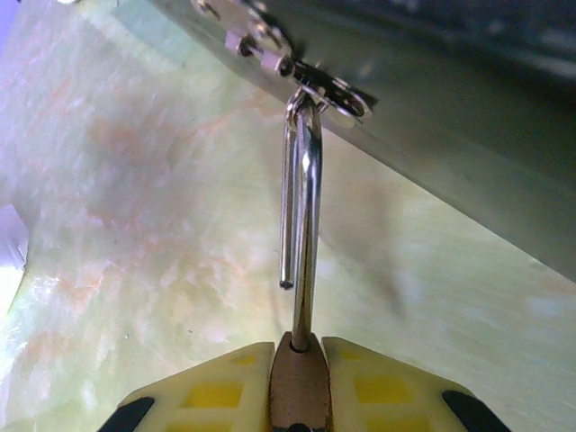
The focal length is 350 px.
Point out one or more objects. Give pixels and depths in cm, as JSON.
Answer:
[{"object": "small metal hasp", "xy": [326, 94], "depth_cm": 6.8}, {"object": "thin silver shackle", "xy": [306, 225], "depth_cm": 6.7}, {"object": "padlock", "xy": [301, 387], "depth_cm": 7.1}]

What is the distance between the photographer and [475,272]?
9.4cm

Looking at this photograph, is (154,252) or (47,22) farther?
(47,22)

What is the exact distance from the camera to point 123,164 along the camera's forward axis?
21.1 centimetres

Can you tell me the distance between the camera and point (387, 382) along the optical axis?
2.78 inches

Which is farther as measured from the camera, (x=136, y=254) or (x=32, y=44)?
(x=32, y=44)

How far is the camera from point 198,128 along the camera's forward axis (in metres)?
0.18

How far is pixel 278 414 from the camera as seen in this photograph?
6.9cm

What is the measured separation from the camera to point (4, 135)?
36.2 cm

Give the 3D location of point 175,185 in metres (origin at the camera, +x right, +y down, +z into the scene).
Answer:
(-0.058, -0.016, 0.177)

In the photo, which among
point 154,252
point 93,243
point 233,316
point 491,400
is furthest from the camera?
point 93,243

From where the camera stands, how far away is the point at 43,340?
0.21 meters

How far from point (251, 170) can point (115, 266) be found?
0.10 m

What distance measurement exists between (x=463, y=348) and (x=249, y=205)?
0.09 m

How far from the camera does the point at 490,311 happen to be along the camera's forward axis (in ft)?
0.29

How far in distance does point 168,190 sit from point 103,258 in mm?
61

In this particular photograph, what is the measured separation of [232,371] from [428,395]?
0.04 metres

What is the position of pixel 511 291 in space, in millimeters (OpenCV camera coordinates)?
(56, 19, 88)
